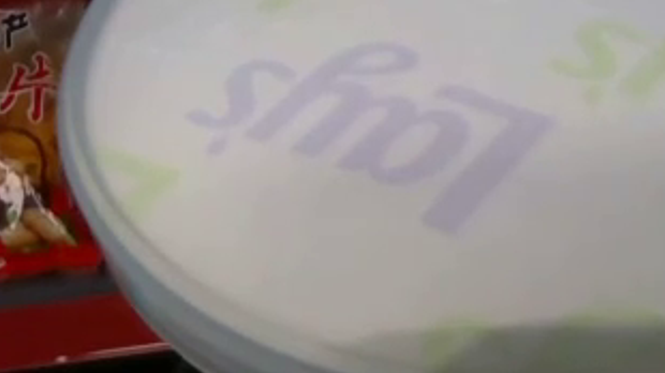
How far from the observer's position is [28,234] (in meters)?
0.429

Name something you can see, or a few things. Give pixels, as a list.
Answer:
- chip can (507, 138)

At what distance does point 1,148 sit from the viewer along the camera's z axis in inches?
17.66

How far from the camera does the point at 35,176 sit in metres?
0.439

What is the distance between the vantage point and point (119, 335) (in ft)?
1.315

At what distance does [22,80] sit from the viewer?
0.473 metres

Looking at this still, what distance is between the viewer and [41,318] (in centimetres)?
41.3
